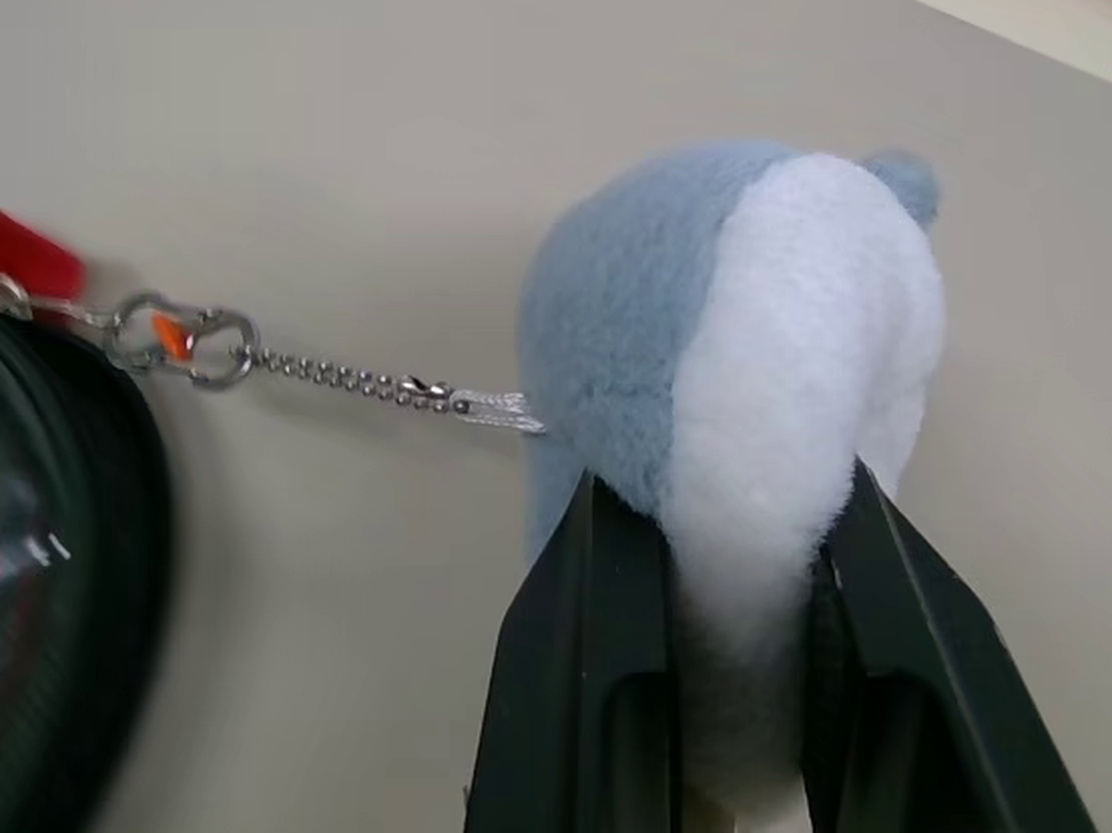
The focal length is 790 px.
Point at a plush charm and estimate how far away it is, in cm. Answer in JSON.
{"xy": [733, 322], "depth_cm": 6.8}
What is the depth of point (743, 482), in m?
0.065
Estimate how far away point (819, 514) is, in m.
0.066
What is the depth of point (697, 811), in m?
0.071
